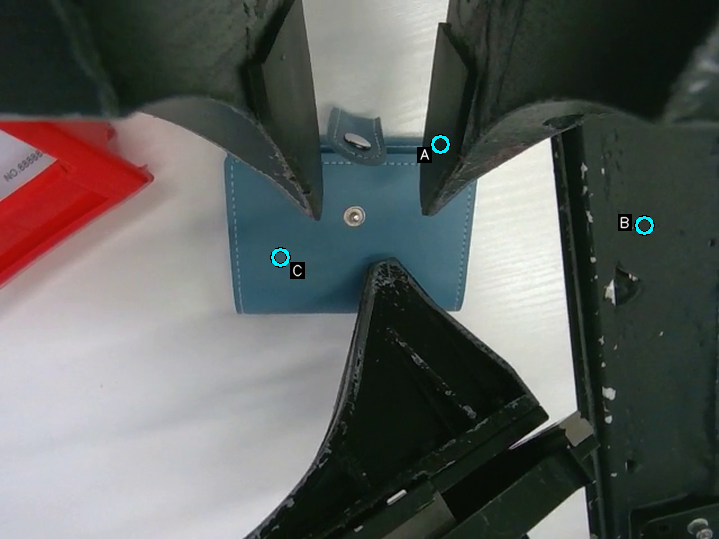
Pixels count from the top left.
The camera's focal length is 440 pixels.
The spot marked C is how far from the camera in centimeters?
19.0 cm
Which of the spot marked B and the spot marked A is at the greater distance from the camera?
The spot marked B
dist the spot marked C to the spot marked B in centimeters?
17.4 cm
